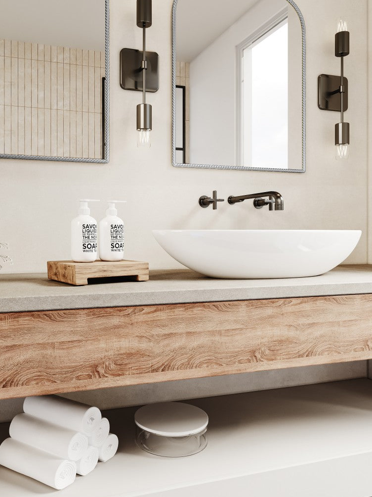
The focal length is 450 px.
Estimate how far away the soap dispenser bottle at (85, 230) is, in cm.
123.1
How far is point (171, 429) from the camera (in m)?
1.301
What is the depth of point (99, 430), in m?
1.195
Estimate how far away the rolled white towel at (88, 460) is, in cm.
113.8
